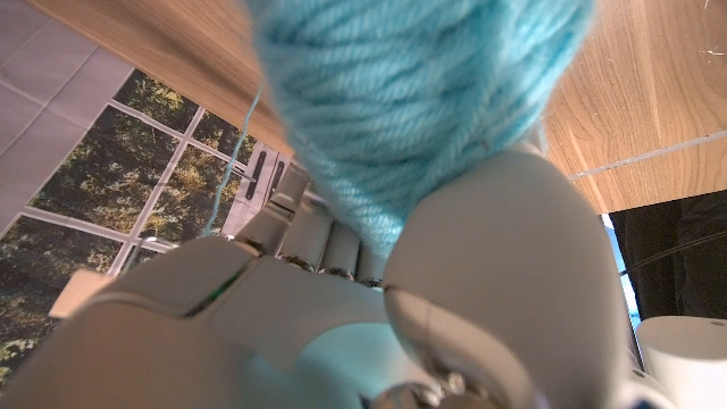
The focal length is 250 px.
**Question:** Is the surface at (600, 30) nearer the camera than the surface at (107, 243) is?
**Answer:** Yes

**Question:** Give the depth of the surface at (84, 36) relative to the camera. Answer in a sentence.
**Answer:** In this image, the depth of the surface at (84, 36) is roughly 42.9 cm.

**Question:** Next: the surface at (150, 58) or the surface at (571, 69), which is closer to the camera? Answer in a sentence.
**Answer:** From the camera's viewpoint, the closer of the surface at (150, 58) and the surface at (571, 69) is the surface at (571, 69).

**Question:** Which is nearer to us in this shot, the surface at (180, 233) or the surface at (598, 205)? Answer in a sentence.
**Answer:** Of the two, the surface at (180, 233) and the surface at (598, 205), the one nearest the camera is the surface at (180, 233).

